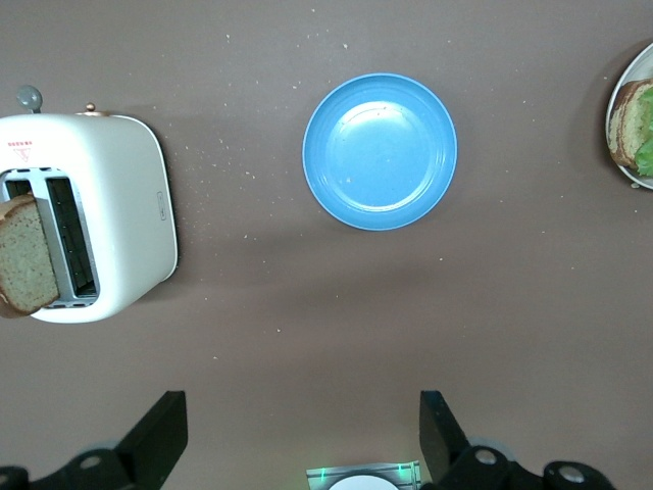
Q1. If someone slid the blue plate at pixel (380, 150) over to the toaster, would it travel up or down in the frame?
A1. down

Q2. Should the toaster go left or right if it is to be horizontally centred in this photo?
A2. right

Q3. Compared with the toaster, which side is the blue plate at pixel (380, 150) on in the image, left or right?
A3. right

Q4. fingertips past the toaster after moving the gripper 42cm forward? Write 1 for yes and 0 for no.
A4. 1

